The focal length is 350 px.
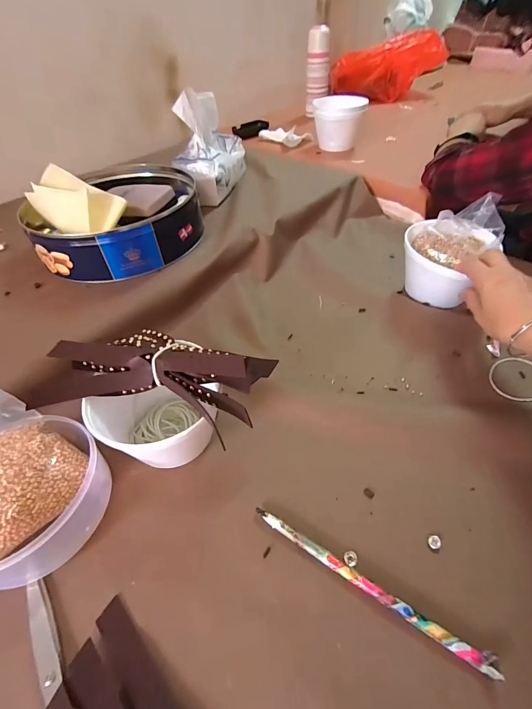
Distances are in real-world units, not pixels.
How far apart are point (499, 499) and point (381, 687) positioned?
0.185 m

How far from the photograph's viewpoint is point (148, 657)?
0.840ft

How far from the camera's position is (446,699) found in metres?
0.235

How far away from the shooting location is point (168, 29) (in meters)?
0.851

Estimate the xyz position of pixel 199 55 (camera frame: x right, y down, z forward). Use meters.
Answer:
(-0.173, -0.779, 0.903)

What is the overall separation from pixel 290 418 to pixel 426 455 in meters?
0.144

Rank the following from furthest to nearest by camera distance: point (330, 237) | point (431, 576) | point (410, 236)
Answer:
point (330, 237), point (410, 236), point (431, 576)

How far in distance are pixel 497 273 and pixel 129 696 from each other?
488mm

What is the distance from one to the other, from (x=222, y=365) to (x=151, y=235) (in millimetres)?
266

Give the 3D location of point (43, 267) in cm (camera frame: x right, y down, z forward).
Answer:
(-33.5, -13.1, 52.3)

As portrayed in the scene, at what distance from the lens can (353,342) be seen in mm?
472

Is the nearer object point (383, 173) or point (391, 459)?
point (391, 459)

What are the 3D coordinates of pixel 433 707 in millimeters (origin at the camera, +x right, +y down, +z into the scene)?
(113, 237, 233)

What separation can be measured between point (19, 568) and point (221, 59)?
45.55 inches

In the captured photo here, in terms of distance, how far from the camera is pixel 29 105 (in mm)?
729

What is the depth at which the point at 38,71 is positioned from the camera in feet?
2.394

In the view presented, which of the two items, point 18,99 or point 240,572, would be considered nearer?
point 240,572

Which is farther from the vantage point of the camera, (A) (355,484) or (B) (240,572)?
(A) (355,484)

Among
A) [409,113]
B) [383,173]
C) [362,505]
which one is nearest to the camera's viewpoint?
[362,505]

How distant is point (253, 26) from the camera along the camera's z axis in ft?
2.970

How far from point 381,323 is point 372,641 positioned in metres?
0.358

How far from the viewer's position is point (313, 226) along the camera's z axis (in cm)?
65.0

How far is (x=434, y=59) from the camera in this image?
1.215 metres
